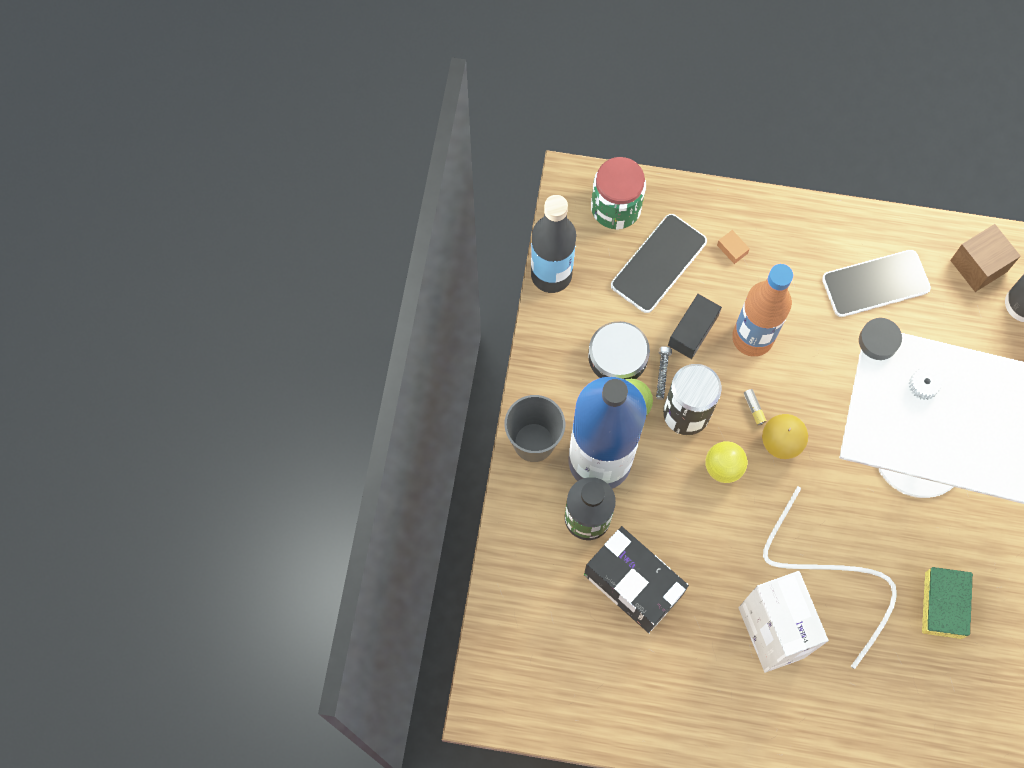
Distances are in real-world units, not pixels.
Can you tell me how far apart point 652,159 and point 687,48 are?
0.931 feet

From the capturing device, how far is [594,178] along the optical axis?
209.3 cm

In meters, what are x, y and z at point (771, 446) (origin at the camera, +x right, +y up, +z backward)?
(0.353, -0.085, -2.007)

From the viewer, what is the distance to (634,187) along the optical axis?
206.7 cm

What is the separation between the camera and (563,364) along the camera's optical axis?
82.19 inches

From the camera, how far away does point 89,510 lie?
2920 millimetres

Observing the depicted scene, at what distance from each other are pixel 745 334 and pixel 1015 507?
43.9cm

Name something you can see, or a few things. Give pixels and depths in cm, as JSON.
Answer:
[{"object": "block", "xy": [985, 257], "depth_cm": 207.6}]

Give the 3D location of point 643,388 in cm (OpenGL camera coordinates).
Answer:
(18.0, -0.6, -202.3)

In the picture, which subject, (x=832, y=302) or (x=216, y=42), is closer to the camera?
(x=832, y=302)

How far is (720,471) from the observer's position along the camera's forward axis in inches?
78.35

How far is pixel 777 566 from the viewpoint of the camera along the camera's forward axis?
199.3 cm

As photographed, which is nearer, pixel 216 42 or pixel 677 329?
pixel 677 329

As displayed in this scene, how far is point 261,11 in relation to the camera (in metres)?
3.275

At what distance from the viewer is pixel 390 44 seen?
3.249m

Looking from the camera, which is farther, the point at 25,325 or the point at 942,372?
the point at 25,325

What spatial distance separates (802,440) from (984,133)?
1.472 metres

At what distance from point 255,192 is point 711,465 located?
1.494m
